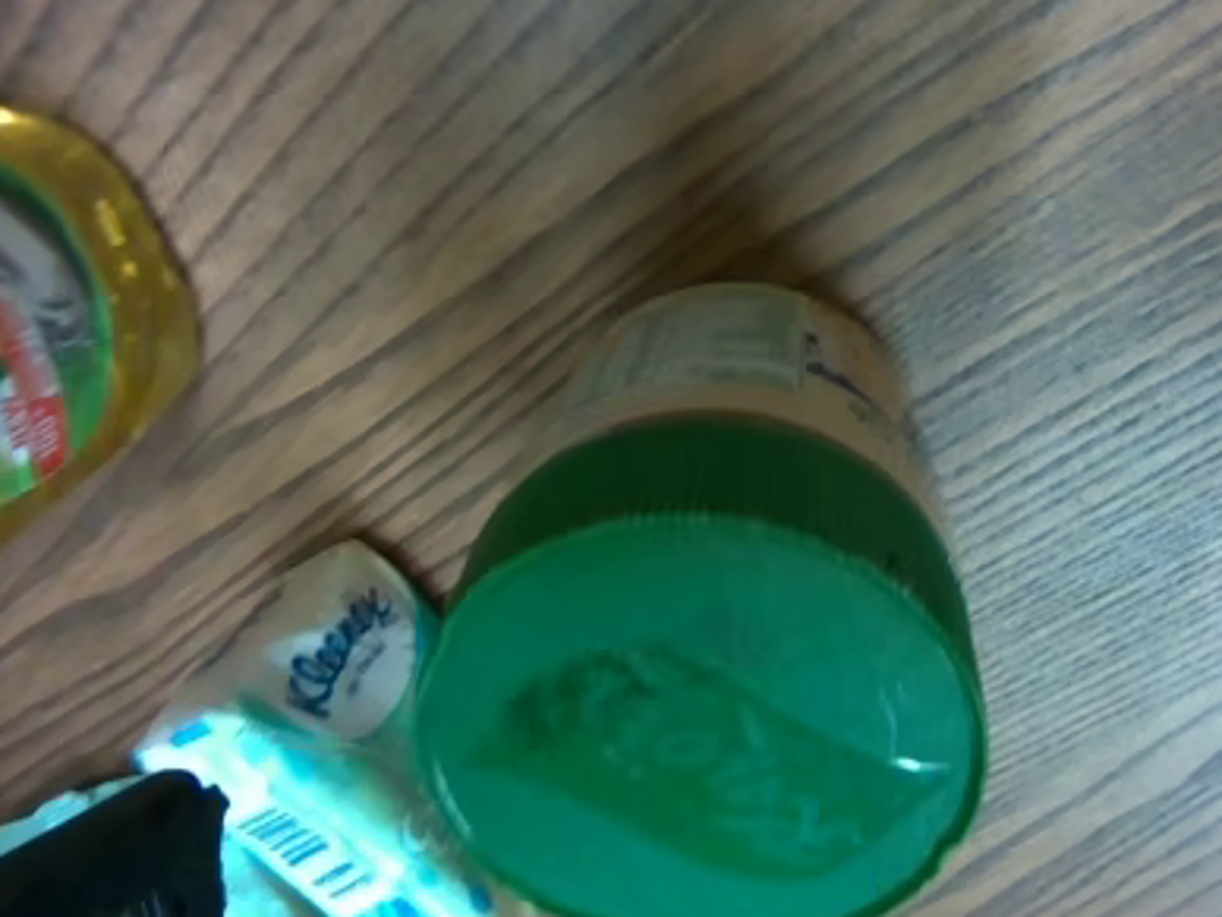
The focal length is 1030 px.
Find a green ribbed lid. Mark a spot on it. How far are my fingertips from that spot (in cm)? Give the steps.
Where the fingertips would meet: pixel (757, 830), depth ≈ 9.5 cm
Green ribbed lid: pixel (700, 716), depth ≈ 11.4 cm
Forward = object depth - fingertip depth = 11.4 - 9.5 = 1.9 cm
Right of the fingertips ≈ -0.6 cm
Down from the fingertips ≈ -0.6 cm
Total distance = √(forward² + right² + down²) = √(1.9² + (-0.6)² + (-0.6)²) = 2.1 cm
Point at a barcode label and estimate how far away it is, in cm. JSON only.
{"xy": [303, 852], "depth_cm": 17.4}
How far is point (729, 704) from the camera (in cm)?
11.4
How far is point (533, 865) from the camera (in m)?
0.124
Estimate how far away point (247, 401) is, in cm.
19.1
